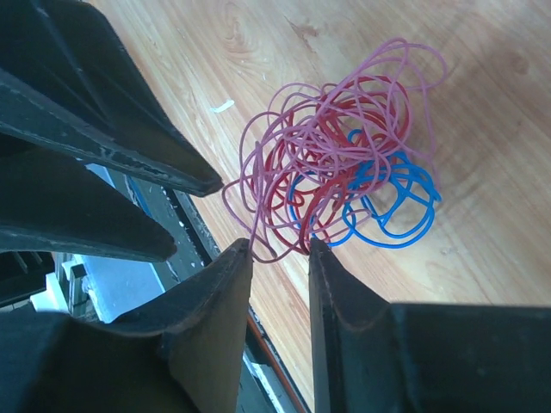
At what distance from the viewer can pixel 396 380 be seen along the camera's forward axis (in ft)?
0.103

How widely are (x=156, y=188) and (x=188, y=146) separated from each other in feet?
0.991

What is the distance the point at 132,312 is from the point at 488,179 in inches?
5.54

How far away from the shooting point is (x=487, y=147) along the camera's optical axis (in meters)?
0.145

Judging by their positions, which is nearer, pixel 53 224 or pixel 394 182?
pixel 53 224

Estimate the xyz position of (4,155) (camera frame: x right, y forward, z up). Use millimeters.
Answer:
(-100, 139, 19)

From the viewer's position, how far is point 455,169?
157 mm

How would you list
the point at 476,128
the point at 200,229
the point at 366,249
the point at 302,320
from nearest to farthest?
the point at 476,128, the point at 366,249, the point at 302,320, the point at 200,229

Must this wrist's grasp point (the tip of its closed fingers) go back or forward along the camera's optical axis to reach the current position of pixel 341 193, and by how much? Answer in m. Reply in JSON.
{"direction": "forward", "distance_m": 0.020}

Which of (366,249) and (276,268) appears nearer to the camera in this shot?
(366,249)

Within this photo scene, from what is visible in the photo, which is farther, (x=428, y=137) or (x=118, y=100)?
(x=428, y=137)

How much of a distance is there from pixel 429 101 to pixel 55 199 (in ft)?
0.509

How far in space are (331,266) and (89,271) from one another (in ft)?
2.591

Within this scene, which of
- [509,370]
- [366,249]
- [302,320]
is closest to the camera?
[509,370]

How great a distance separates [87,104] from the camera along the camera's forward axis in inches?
4.51

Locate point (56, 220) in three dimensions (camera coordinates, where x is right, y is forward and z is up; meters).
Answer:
(-0.076, 0.130, -0.005)

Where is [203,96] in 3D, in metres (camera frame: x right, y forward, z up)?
(-0.057, 0.299, 0.088)

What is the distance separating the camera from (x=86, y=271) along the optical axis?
0.799 metres

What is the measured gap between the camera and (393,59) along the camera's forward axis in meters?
0.167

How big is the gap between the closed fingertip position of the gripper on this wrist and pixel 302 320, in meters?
0.139

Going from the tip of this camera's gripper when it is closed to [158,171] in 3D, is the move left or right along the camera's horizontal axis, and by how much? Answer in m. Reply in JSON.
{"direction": "left", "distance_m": 0.037}

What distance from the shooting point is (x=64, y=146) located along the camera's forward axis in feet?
0.355

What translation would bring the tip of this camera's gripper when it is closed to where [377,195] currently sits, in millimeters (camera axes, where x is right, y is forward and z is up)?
(53, 42, 23)

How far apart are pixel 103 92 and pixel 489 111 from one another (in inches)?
5.56

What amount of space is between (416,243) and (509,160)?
5.9 centimetres

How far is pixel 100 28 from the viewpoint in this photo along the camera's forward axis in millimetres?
129

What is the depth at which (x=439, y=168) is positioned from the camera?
16.2 cm
